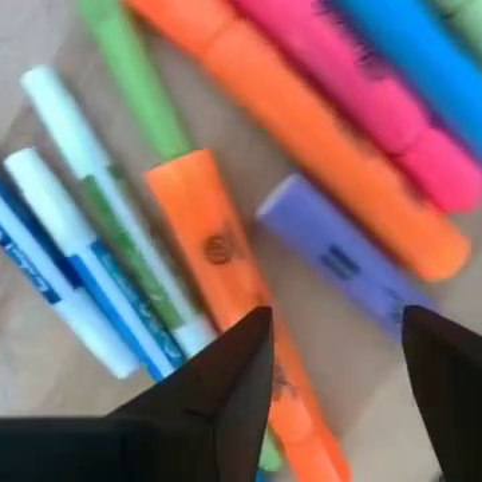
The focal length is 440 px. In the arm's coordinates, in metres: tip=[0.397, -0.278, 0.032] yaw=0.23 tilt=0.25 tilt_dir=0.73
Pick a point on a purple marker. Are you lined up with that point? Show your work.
Purple marker: pixel (338, 255)
Spot straight below the gripper: (298, 277)
Offset right in the image ≈ 0.011 m
Offset up in the image ≈ 0.010 m
Image right, in the arm's axes = (cos(yaw), sin(yaw)) = (cos(0.23), sin(0.23)) = (0.974, 0.228)
Image up, in the arm's axes = (-sin(yaw), cos(yaw)) = (-0.228, 0.974)
Move = offset right × image right + offset up × image up = 0.011 × (0.974, 0.228) + 0.010 × (-0.228, 0.974) = (0.008, 0.012) m
New position = tip + move = (0.397, -0.278) + (0.008, 0.012) = (0.405, -0.266) m
Length of the move = √(0.008² + 0.012²) = 0.014 m
Lined up (within 0.02 m)? 0.014 < 0.02, so yes
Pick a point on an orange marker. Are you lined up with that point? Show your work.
Orange marker: pixel (229, 289)
Spot straight below the gripper: (298, 277)
Offset right in the image ≈ -0.024 m
Offset up in the image ≈ 0.000 m
Image right, in the arm's axes = (cos(yaw), sin(yaw)) = (cos(0.23), sin(0.23)) = (0.974, 0.228)
Image up, in the arm's axes = (-sin(yaw), cos(yaw)) = (-0.228, 0.974)
Move = offset right × image right + offset up × image up = -0.024 × (0.974, 0.228) + 0.000 × (-0.228, 0.974) = (-0.023, -0.005) m
New position = tip + move = (0.397, -0.278) + (-0.023, -0.005) = (0.374, -0.283) m
Length of the move = √((-0.023)² + (-0.005)²) = 0.024 m
Lined up (within 0.02 m)? 0.024 ≥ 0.02, so no
